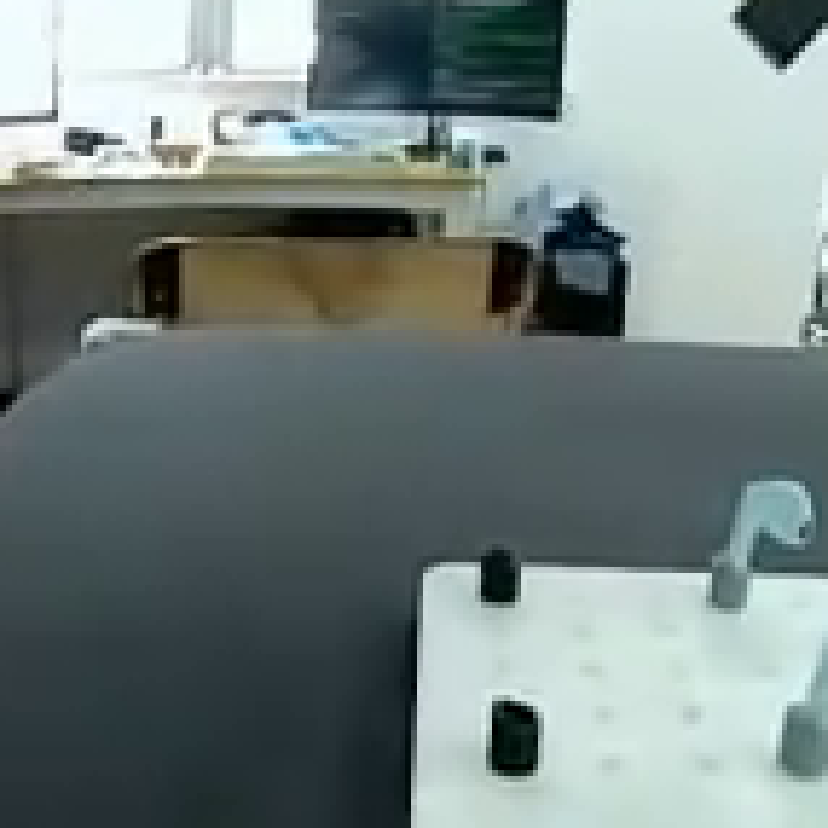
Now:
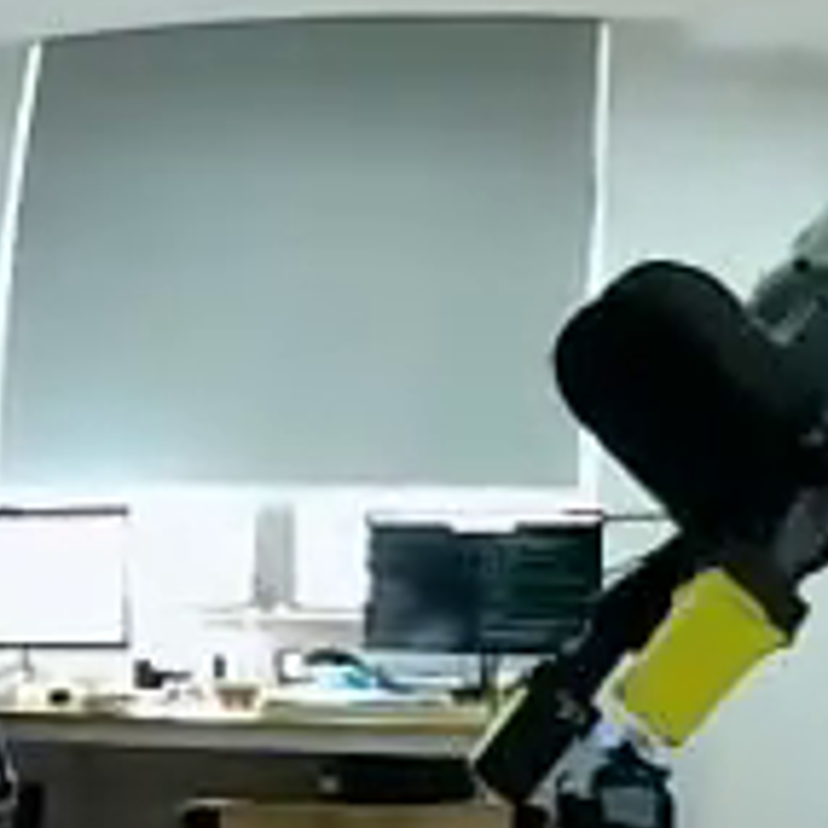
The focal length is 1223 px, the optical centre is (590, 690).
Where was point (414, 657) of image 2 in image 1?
[358, 116]
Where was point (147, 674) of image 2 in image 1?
[79, 140]
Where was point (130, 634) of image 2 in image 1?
[59, 104]
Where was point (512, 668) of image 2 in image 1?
[467, 124]
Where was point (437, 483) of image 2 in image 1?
out of view
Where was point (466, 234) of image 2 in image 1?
out of view
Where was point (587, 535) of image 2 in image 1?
out of view
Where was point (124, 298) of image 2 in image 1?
out of view
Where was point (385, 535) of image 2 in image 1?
out of view
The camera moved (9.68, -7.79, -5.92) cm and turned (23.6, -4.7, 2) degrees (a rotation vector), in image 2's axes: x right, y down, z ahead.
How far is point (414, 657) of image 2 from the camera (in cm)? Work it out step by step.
Match in image 1: (358, 116)
Lens distortion: too large to triangulate
Depth ≈ 273.7 cm
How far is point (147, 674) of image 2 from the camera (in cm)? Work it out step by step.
Match in image 1: (79, 140)
Lens distortion: too large to triangulate
Depth ≈ 259.4 cm
